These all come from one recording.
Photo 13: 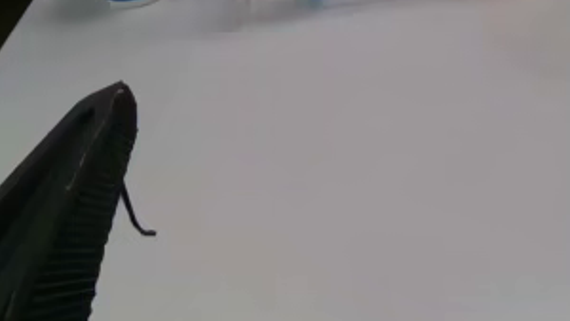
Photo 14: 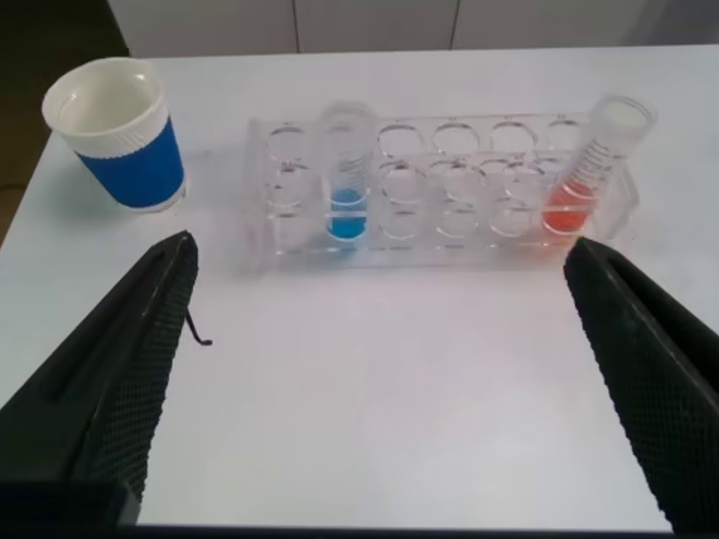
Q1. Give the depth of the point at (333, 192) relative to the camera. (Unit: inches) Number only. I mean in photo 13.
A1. 13.2

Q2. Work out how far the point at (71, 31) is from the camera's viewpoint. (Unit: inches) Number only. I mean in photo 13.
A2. 20.2

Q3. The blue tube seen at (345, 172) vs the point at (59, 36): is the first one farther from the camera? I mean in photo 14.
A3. no

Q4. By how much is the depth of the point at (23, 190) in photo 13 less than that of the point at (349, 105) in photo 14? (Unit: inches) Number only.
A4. 13.5

